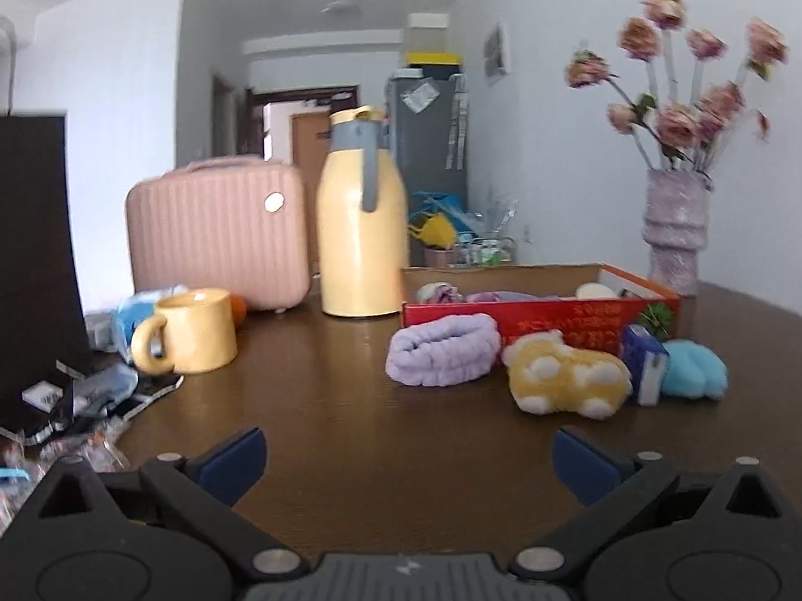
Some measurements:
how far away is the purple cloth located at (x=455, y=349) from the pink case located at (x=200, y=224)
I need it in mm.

464 millimetres

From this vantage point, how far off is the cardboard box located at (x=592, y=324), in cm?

Somewhere near 46.1 centimetres.

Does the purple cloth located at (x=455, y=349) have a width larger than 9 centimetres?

Nope.

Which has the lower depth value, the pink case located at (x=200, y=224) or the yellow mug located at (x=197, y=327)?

The yellow mug, I think.

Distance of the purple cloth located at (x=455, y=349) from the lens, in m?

About 0.401 metres from the camera.

